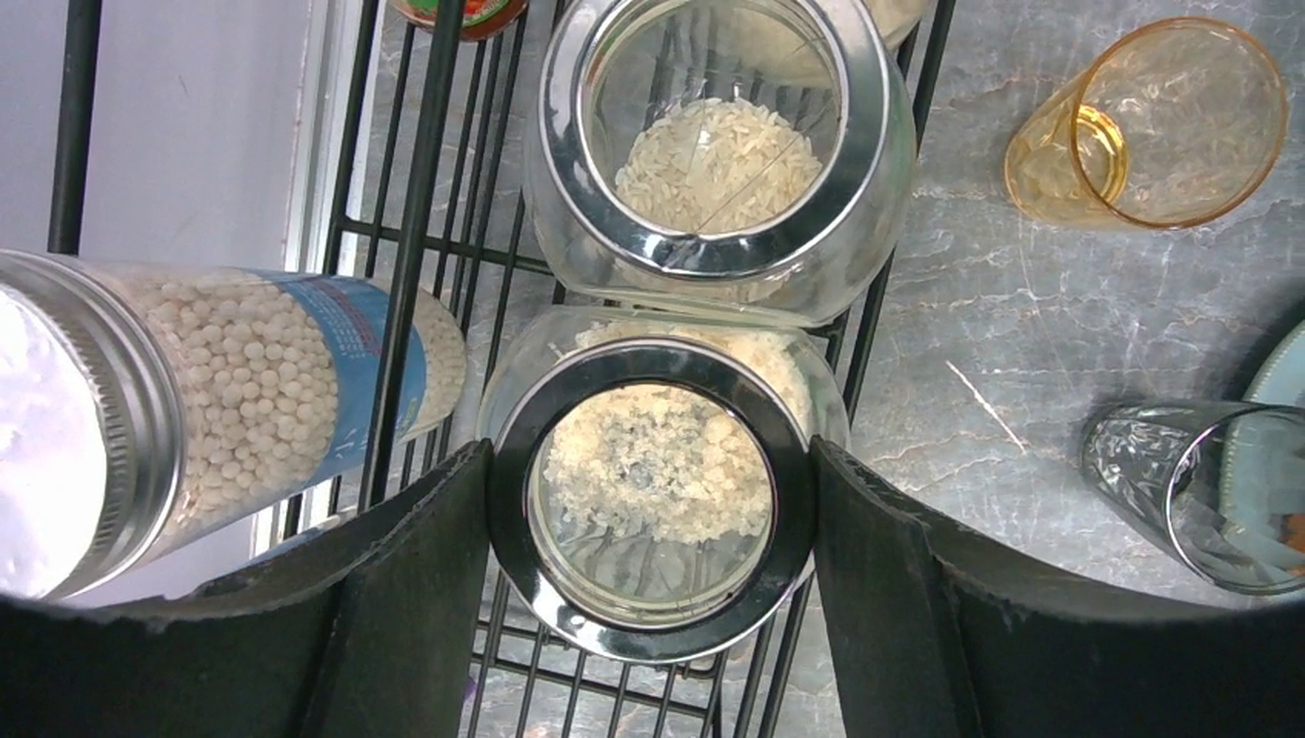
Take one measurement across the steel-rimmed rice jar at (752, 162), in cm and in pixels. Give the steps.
Physical size: about 8.1 cm
Endpoints: (527, 162), (913, 162)
Size in pixels = 913 - 527 = 386 px
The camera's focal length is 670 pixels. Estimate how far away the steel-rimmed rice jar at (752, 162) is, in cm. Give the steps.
Distance from the camera = focal length * physical size / size in pixels = 670 * 8.1 / 386 = 14.1 cm
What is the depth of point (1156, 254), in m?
0.36
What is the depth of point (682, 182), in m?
0.14
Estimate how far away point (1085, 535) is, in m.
0.38
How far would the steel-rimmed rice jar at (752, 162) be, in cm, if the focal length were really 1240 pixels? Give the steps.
Distance from the camera = focal length * physical size / size in pixels = 1240 * 8.1 / 386 = 26.0 cm
